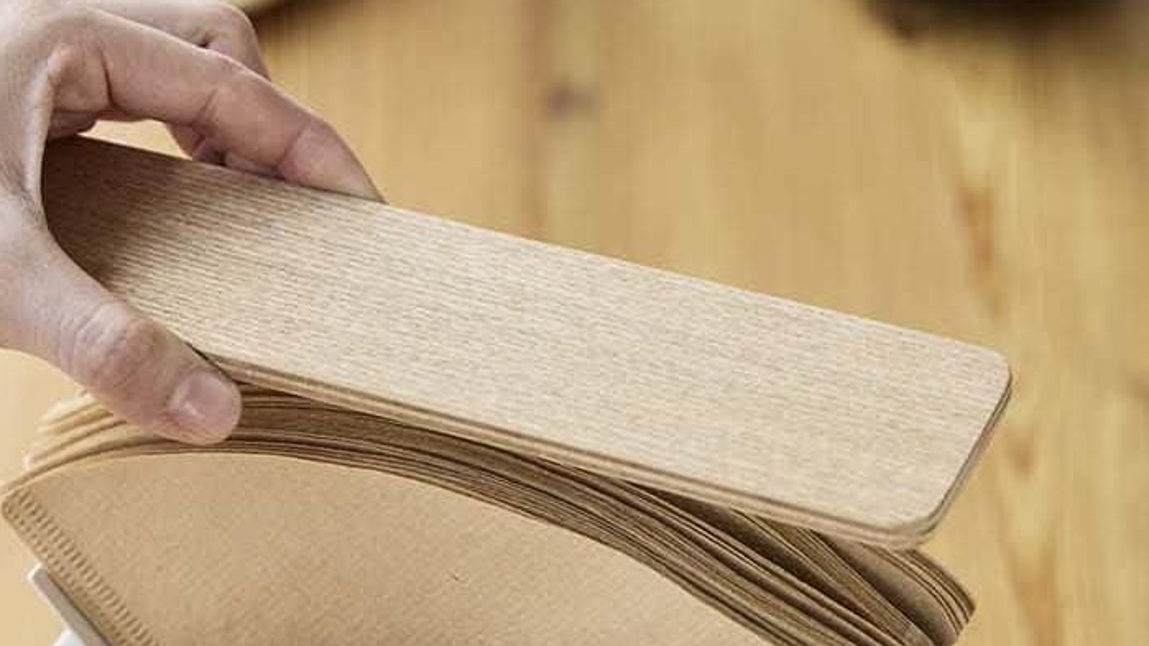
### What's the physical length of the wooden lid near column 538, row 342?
Roughly 15.4cm

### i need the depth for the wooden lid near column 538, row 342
Roughly 62.5cm

